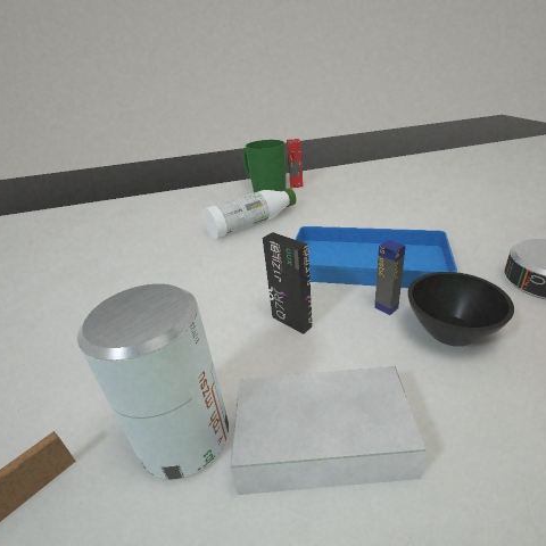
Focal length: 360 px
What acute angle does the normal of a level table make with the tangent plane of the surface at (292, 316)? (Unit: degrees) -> 0 degrees
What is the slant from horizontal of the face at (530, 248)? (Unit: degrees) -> 0 degrees
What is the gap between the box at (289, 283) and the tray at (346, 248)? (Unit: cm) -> 6.1 cm
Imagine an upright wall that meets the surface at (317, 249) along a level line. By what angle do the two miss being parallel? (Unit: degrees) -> 90 degrees
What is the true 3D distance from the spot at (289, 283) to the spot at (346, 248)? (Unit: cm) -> 18.5 cm
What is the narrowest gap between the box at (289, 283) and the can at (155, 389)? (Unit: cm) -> 10.8 cm
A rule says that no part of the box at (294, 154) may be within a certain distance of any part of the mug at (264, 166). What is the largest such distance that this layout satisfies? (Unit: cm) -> 0.9 cm
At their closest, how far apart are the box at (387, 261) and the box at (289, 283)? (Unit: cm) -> 7.3 cm
